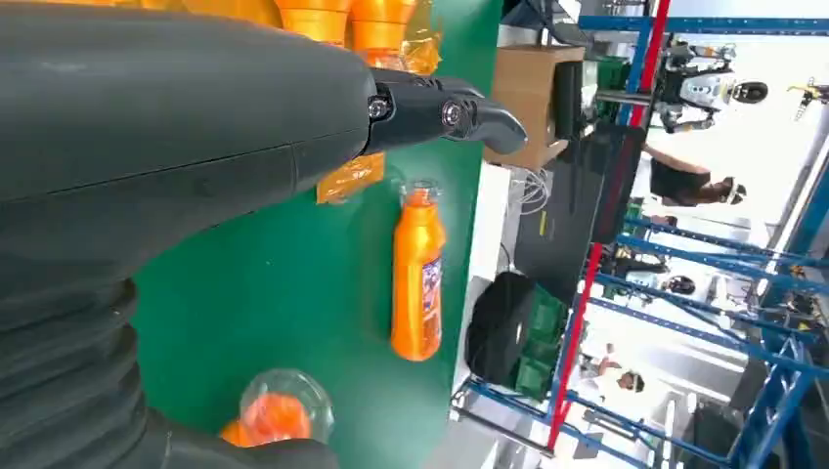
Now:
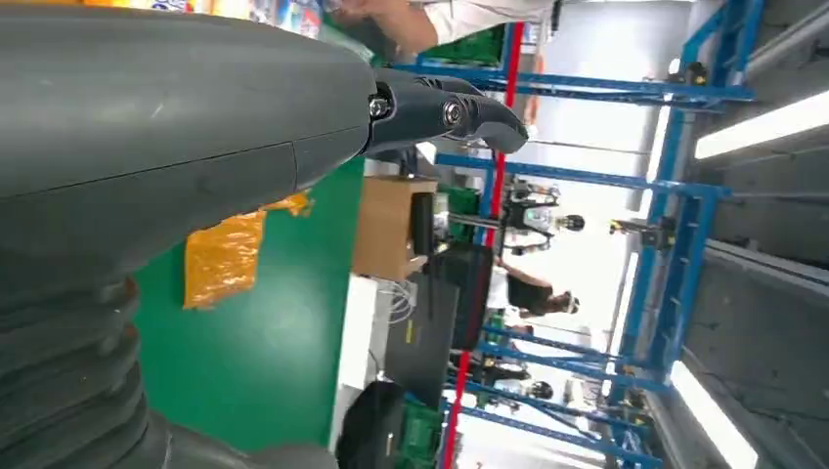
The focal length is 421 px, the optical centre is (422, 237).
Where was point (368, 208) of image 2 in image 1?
[501, 86]
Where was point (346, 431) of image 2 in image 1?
[476, 316]
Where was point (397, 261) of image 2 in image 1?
[535, 146]
